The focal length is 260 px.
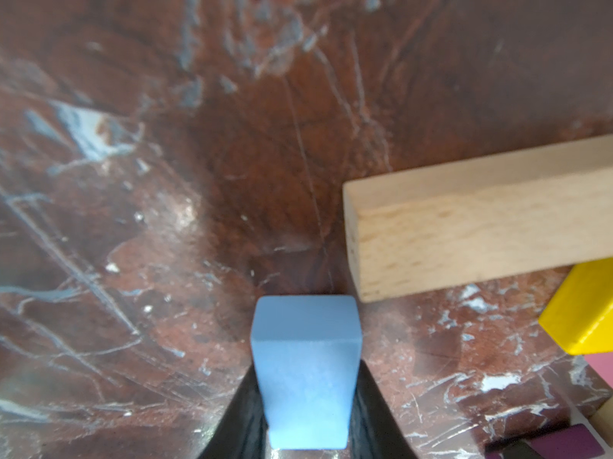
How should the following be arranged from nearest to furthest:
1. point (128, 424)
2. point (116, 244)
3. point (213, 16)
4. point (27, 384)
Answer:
1. point (213, 16)
2. point (116, 244)
3. point (27, 384)
4. point (128, 424)

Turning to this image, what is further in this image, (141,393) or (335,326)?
(141,393)

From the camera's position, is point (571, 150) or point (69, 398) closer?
point (571, 150)

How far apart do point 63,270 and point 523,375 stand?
0.18 meters

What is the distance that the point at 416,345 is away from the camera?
0.10m

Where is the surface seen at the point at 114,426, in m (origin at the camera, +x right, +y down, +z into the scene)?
(-0.081, 0.078, 0.109)

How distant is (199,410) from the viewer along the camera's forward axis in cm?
10.9

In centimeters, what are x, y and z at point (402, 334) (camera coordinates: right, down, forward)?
(3.5, 3.6, 9.4)

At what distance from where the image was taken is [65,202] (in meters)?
0.06

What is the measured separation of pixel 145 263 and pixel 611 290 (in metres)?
0.13

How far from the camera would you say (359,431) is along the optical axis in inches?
3.04

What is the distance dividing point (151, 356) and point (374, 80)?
101 millimetres

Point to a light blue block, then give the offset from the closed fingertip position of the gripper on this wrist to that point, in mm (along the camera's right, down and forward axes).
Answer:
[307, 369], offset (-1, -14, -24)

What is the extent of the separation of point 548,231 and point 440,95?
3.6cm

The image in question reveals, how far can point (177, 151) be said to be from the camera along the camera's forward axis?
0.05 meters

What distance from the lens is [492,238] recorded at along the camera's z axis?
0.181ft

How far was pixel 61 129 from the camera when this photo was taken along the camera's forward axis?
50mm

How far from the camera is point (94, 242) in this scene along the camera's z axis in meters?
0.06
